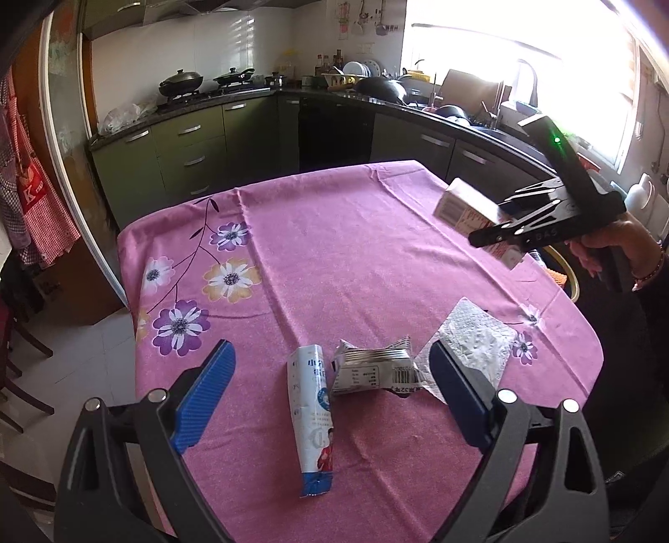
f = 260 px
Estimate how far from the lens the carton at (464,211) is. 9.3 inches
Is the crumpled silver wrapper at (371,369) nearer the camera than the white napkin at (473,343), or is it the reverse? the crumpled silver wrapper
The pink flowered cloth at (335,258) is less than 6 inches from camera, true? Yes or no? no
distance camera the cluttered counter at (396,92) 38.4 inches
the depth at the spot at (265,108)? 56.0 inches
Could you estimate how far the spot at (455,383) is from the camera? 3.3 inches
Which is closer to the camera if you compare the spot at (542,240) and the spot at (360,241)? the spot at (542,240)
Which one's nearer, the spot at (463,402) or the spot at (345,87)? the spot at (463,402)
